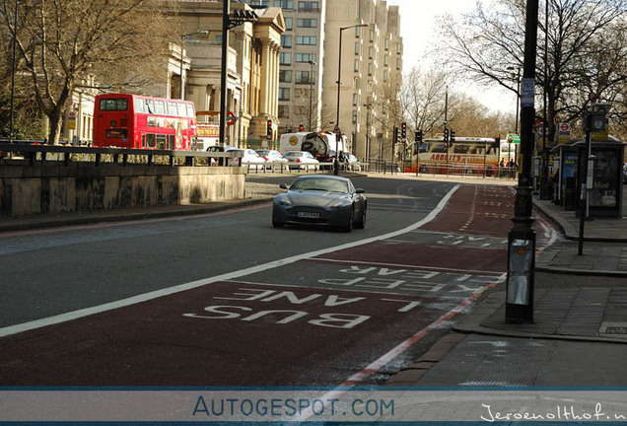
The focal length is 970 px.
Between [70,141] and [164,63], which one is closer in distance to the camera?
[164,63]

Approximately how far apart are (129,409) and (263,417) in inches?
31.0

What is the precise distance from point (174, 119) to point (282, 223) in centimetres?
3235

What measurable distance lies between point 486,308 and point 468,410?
4839 millimetres

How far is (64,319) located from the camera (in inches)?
342

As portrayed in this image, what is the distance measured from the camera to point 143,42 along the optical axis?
44.8 metres

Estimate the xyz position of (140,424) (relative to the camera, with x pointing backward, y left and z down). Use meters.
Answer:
(-5.38, 0.96, 1.18)

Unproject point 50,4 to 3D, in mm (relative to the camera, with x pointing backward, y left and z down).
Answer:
(-44906, 12205, -9686)

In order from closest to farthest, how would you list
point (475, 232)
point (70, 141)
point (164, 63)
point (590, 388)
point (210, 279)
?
point (590, 388) < point (210, 279) < point (475, 232) < point (164, 63) < point (70, 141)

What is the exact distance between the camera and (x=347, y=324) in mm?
9266

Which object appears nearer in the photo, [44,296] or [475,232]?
[44,296]

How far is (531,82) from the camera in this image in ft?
32.0

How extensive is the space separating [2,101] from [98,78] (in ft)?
25.8

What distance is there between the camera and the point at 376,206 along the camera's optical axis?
33.8m

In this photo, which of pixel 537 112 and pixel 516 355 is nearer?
pixel 516 355

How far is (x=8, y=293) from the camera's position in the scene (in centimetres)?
1016

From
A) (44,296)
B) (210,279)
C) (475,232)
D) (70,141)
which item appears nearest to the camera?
(44,296)

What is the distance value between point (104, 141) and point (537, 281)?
124 feet

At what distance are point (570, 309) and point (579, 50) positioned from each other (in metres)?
44.2

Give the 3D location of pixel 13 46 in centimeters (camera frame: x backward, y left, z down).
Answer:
(-4584, 1424, -788)

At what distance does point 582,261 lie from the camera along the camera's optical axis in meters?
16.3

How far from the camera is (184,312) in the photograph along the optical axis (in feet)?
31.0

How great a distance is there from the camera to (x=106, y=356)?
7.14 meters
